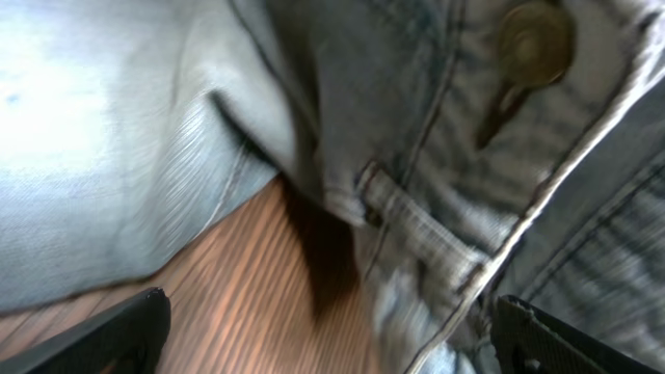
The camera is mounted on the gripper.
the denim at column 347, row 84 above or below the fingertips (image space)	Above
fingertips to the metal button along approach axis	13 mm
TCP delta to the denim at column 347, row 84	Right: 6 mm, up: 51 mm, forward: 62 mm
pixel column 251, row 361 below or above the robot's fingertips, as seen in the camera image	Below
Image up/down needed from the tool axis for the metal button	Up
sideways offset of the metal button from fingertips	Right: 47 mm
